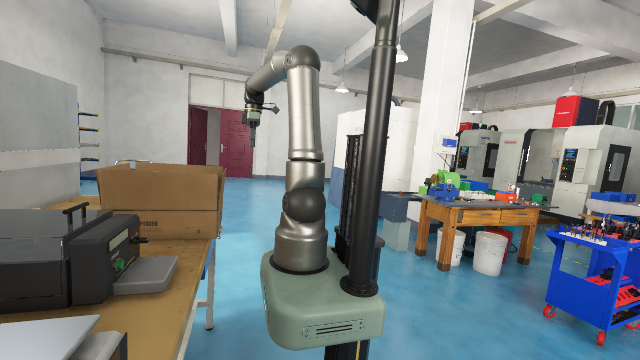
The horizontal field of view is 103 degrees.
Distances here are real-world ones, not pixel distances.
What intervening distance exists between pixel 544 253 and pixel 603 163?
3.474 m

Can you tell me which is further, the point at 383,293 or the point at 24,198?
the point at 383,293

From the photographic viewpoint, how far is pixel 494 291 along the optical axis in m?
2.421

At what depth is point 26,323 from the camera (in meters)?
0.318

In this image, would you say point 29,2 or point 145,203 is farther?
point 29,2

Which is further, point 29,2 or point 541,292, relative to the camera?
point 29,2

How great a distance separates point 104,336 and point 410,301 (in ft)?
7.328

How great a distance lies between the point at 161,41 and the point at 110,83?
6.023 ft

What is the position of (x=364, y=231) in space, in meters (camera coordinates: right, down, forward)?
(0.096, 0.112, 0.551)

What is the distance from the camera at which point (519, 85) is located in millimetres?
9618

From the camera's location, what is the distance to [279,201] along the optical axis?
5.515m

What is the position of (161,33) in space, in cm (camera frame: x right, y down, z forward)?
(-452.5, -418.2, 726.4)

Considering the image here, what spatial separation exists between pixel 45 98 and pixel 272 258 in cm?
126.1

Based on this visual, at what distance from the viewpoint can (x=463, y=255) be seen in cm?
327.5

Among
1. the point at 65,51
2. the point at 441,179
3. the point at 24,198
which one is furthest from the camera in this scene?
the point at 65,51

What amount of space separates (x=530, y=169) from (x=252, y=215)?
779.2 centimetres

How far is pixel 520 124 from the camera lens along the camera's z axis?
9599mm

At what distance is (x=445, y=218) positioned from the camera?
273.3 centimetres

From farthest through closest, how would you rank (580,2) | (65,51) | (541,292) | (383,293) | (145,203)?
1. (65,51)
2. (580,2)
3. (541,292)
4. (383,293)
5. (145,203)

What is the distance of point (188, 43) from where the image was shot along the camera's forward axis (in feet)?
24.576

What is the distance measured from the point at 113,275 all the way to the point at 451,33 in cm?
461.3

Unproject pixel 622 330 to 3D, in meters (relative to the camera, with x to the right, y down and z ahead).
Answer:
(2.359, 1.174, 1.985)

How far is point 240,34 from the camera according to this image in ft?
23.515
